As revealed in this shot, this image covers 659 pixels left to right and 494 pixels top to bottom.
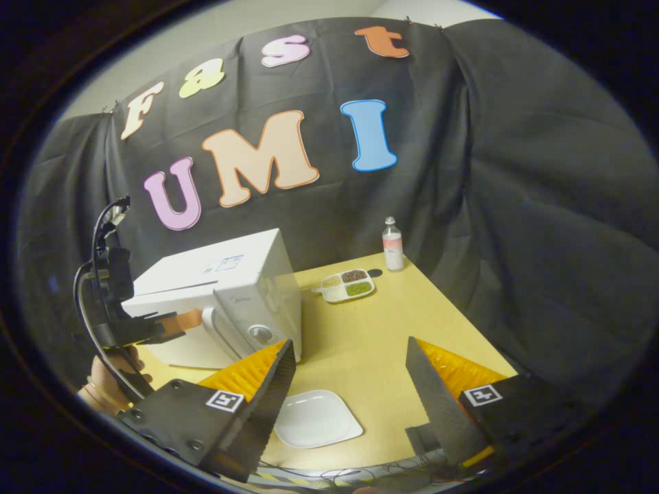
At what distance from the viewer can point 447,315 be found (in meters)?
0.425

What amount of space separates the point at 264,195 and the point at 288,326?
0.509m

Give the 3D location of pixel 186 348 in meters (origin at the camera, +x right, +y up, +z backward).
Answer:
(-0.323, -0.249, -0.359)

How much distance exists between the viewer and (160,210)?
695mm

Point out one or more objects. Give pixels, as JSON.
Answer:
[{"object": "bare white plate", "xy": [317, 418]}]

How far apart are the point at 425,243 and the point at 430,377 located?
0.811m

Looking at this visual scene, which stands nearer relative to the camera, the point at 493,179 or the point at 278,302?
the point at 278,302

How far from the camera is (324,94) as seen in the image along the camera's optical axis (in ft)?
1.909

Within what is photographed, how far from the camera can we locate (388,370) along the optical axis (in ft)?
1.108

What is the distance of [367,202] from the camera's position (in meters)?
0.753

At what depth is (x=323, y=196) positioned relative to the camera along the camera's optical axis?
28.69 inches

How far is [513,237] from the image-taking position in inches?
22.05

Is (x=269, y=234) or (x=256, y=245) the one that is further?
(x=269, y=234)

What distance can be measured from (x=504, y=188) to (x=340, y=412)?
839 millimetres

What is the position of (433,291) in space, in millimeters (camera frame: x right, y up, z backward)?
(274, -135, -524)

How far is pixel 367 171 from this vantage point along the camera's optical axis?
702 mm

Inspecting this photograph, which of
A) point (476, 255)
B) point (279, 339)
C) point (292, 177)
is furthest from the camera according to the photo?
point (476, 255)

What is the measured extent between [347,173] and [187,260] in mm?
575
